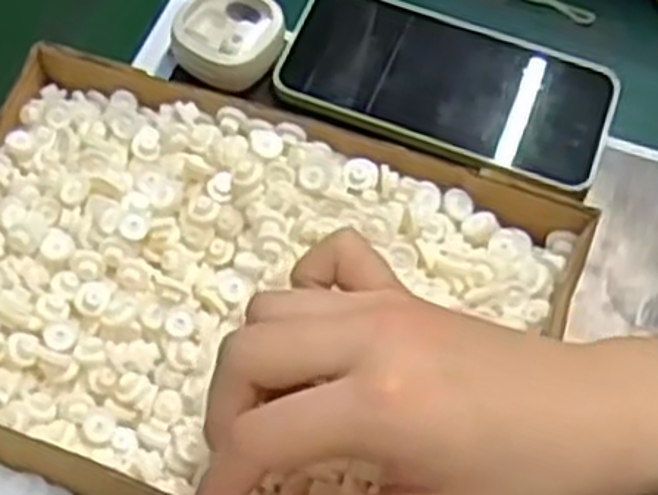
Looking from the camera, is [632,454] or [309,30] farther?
[309,30]

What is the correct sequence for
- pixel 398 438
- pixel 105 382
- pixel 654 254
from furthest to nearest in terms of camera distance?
pixel 654 254 > pixel 105 382 > pixel 398 438

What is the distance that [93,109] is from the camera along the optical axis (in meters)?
0.445

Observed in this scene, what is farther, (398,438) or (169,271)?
(169,271)

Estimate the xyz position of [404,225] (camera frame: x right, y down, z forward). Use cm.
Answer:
(3.1, -0.9, 42.5)

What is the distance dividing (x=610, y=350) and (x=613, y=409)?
0.100 feet

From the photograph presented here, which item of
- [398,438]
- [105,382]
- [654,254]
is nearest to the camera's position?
[398,438]

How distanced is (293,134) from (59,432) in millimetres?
156

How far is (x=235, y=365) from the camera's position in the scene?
0.319 metres

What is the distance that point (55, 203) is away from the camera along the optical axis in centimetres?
41.6

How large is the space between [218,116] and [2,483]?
0.572 feet

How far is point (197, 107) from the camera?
1.437 feet

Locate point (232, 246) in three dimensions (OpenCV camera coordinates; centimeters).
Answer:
(-4.1, -0.1, 43.0)

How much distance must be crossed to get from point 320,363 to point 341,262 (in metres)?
0.052

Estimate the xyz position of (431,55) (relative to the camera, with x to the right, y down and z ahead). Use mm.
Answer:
(51, -98, 518)

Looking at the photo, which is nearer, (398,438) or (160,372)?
(398,438)

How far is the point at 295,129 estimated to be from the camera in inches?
17.13

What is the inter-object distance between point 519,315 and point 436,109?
12.7 cm

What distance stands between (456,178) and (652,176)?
0.120 metres

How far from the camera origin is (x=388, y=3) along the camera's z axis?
521mm

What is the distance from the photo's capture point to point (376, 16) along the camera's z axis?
0.522 m

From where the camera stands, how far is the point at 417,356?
30.4 centimetres

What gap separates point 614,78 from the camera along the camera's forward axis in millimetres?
516
